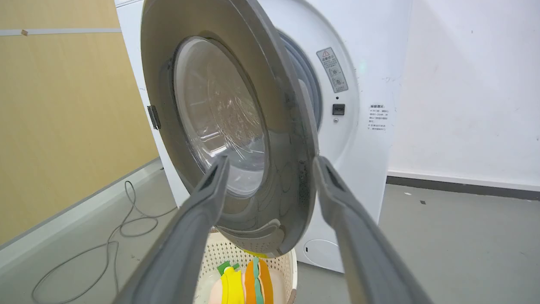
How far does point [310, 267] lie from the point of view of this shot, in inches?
24.9 in
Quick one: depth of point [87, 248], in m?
0.776 m
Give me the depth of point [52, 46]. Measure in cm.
77.0 cm
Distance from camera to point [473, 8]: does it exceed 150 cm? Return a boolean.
false
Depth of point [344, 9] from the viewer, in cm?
32.5 cm
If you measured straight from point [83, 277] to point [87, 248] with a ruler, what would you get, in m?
0.145 m
